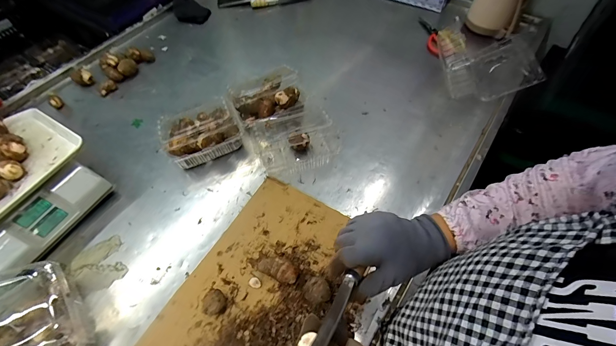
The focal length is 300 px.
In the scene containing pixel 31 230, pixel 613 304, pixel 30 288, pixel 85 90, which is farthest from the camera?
pixel 85 90

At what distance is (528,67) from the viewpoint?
2.134 ft

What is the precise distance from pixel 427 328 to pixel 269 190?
421mm

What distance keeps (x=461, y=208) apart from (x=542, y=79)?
1.525 ft

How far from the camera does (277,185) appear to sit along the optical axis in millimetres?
632

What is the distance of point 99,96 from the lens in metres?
0.851

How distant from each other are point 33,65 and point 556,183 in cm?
176.2

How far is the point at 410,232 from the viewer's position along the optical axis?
35.4 centimetres

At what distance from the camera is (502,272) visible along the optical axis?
0.229m

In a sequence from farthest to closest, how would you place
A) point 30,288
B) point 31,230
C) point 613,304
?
point 31,230 > point 30,288 > point 613,304

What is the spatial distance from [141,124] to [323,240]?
0.563m

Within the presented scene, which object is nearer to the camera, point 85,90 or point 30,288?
point 30,288

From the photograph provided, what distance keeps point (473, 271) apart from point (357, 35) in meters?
1.006

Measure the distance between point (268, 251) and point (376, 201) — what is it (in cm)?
23.5

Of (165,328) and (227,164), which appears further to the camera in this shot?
(227,164)

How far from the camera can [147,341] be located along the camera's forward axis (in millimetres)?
479

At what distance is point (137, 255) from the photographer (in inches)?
22.48

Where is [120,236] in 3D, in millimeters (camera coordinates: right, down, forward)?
(-371, 125, 592)

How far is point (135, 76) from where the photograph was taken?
0.879 meters

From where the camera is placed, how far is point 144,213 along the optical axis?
2.035 ft

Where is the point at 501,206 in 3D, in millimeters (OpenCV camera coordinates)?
(225, 39, 348)

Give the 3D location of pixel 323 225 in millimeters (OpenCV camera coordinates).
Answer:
(30, 102, 577)

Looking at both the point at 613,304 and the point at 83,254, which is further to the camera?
the point at 83,254
